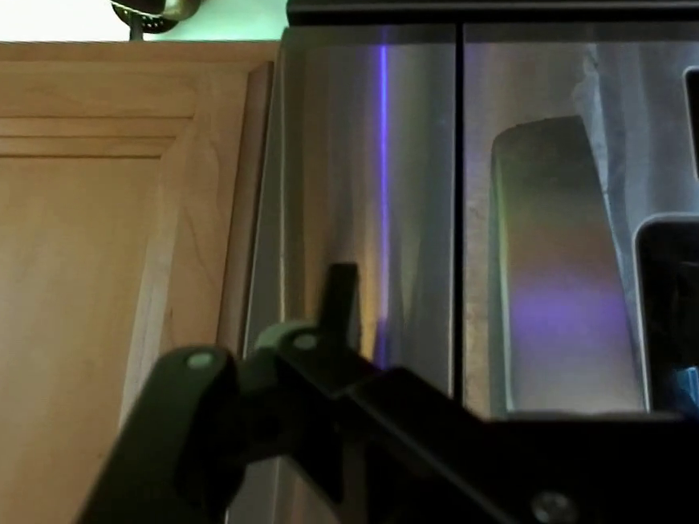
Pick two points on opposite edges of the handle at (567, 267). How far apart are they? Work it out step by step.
Real size ≈ 4.0 cm
Endpoints: (498, 278), (616, 260)
Size in the image = sqrt((616 - 498)^2 + (278 - 260)^2) = 119 px
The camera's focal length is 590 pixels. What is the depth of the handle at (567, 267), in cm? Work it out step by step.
Distance = focal length * real size / size in the image = 590 * 4.0 / 119 = 19.8 cm
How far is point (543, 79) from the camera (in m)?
0.23
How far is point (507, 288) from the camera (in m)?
0.20
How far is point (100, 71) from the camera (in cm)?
33.7
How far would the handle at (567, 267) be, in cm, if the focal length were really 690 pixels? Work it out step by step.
Distance = focal length * real size / size in the image = 690 * 4.0 / 119 = 23.2 cm
